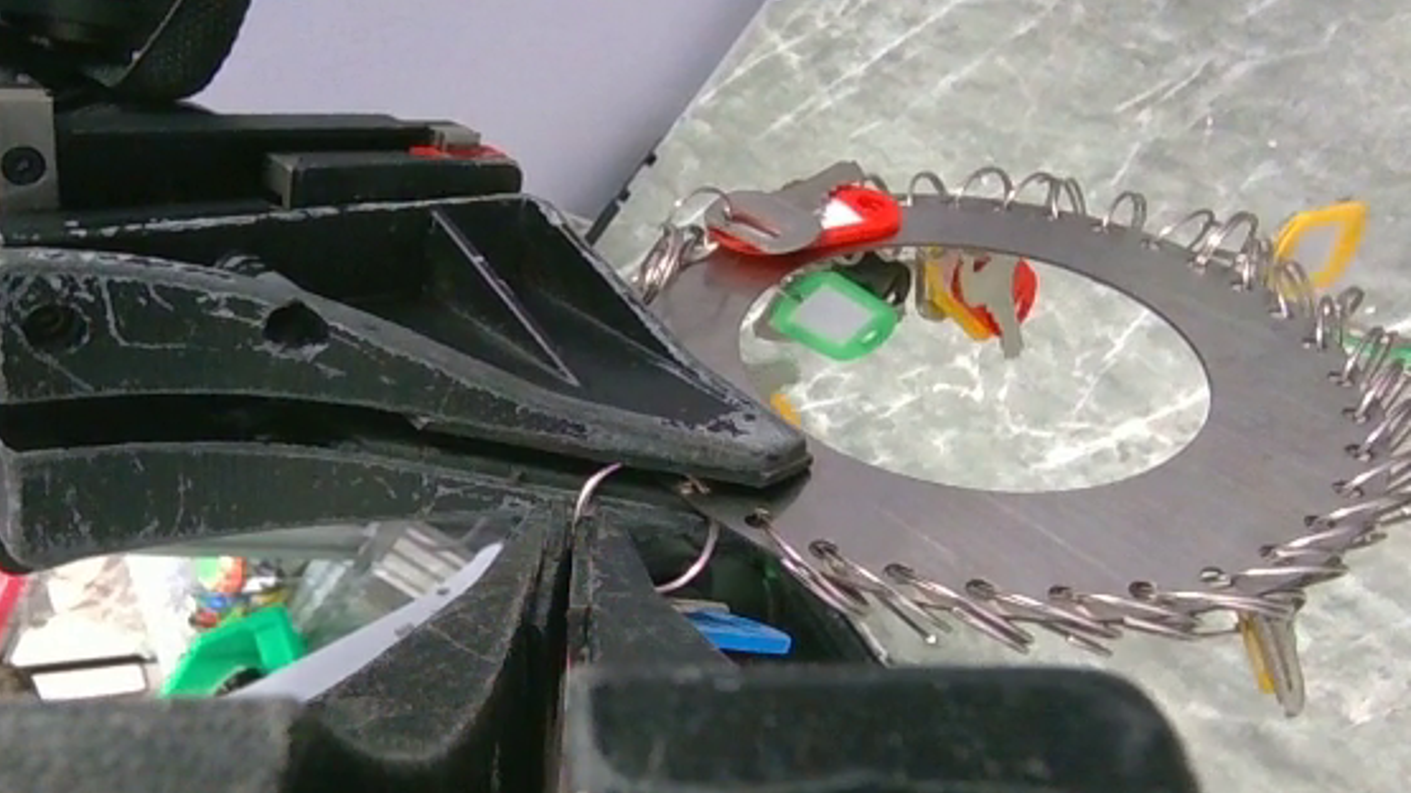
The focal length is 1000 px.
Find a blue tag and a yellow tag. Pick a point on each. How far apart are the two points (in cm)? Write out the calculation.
Blue tag: pixel (753, 636), depth: about 15.6 cm
Yellow tag: pixel (1318, 237), depth: about 38.8 cm
Offset in the image plane: about 27.4 cm
Depth offset = 38.8 - 15.6 = 23.2 cm
Distance = sqrt(offset in the image plane^2 + depth offset^2) = sqrt(27.4^2 + 23.2^2) = 35.9 cm
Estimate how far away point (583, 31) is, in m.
0.586
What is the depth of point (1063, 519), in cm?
15.1
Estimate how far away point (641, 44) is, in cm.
61.1
